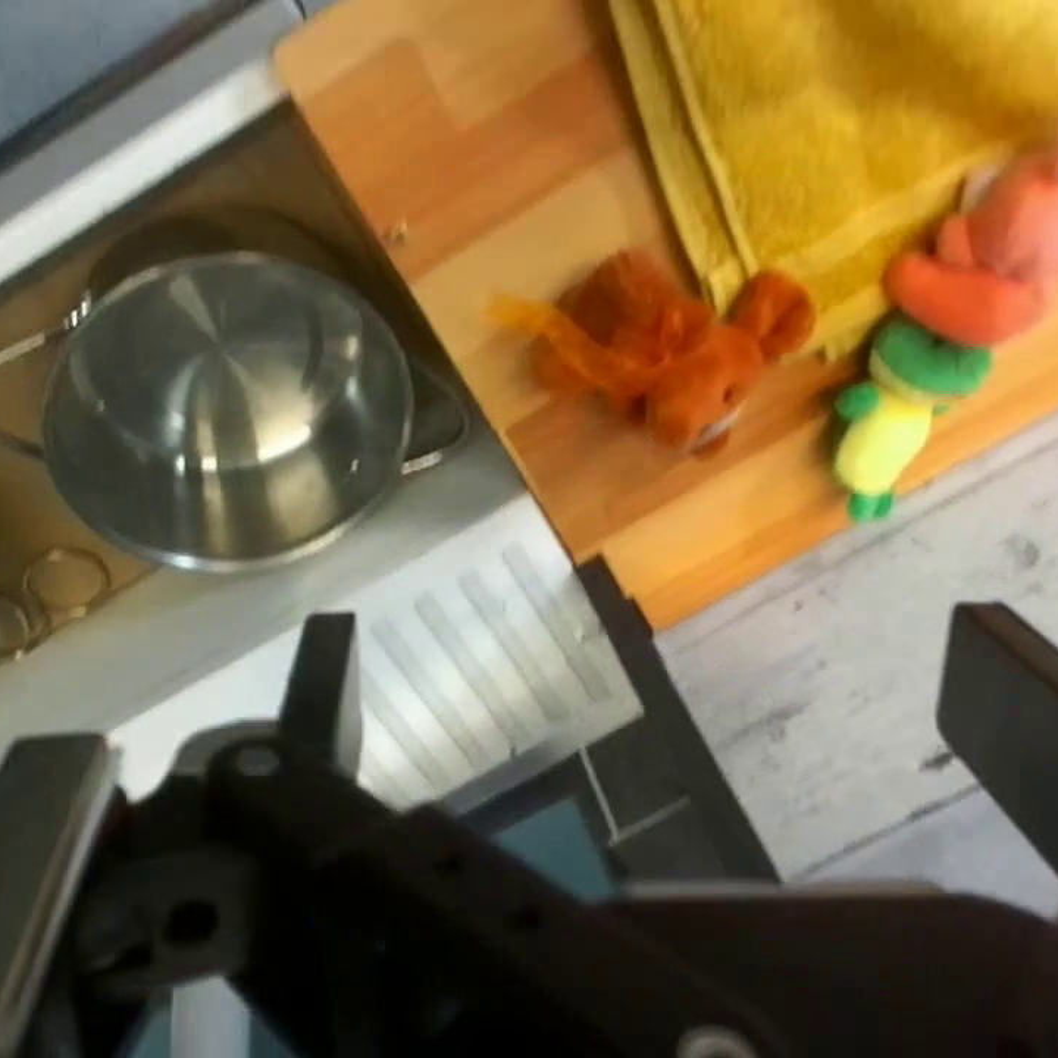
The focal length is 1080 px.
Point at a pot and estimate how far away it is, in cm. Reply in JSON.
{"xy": [228, 413], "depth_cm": 42.8}
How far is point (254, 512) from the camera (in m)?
0.422
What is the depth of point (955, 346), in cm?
33.9
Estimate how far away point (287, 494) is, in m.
0.422
